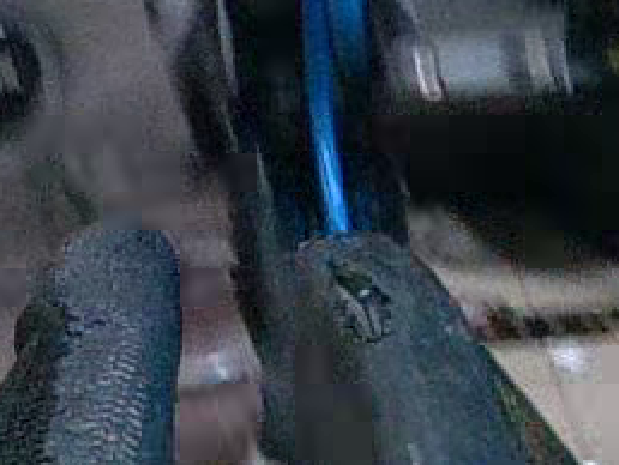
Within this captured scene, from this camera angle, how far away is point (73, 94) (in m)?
0.79

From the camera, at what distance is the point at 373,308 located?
0.08 meters

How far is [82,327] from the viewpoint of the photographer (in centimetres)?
7.4

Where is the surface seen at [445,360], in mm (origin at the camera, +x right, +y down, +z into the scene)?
(9, 9, 73)

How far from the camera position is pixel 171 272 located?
0.09m

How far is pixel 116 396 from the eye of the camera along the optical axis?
6.7cm

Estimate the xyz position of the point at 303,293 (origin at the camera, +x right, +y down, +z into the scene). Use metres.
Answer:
(-0.001, 0.005, 0.088)

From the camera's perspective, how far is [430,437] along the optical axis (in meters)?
0.07

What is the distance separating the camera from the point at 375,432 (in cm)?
6.9

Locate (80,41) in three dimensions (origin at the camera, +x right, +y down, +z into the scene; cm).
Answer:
(-18.8, -15.6, 77.3)

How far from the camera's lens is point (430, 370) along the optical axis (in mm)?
72

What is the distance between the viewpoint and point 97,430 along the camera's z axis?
64 millimetres
